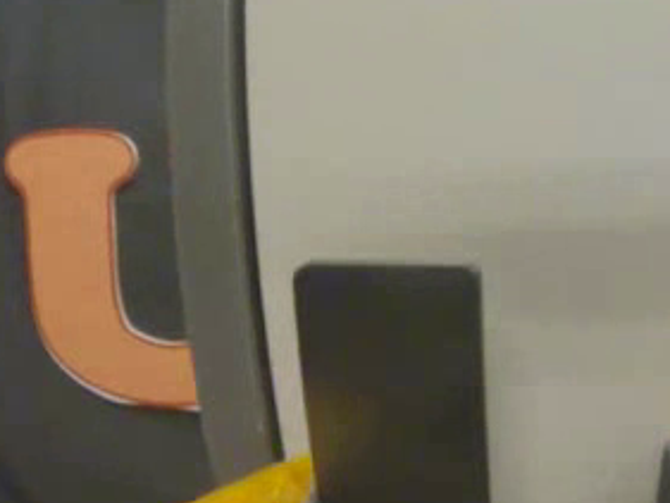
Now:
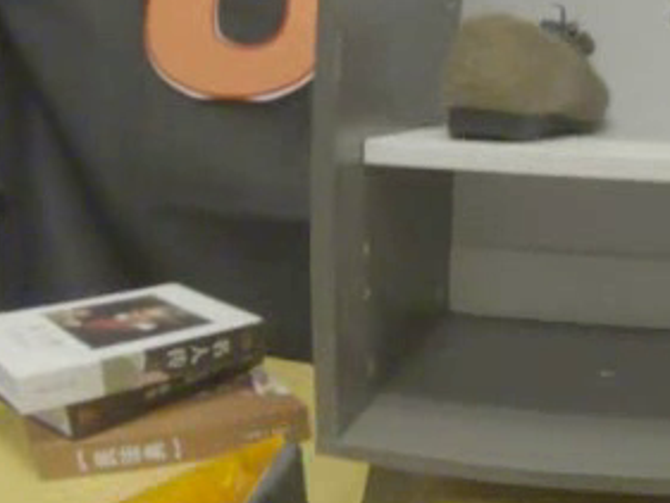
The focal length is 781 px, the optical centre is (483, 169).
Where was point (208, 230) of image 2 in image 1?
out of view
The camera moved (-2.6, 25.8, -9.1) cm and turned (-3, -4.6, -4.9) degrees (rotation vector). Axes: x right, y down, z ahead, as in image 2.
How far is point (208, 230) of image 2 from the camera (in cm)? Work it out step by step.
In image 1: out of view, so can't triangulate
Depth ~ 95.7 cm
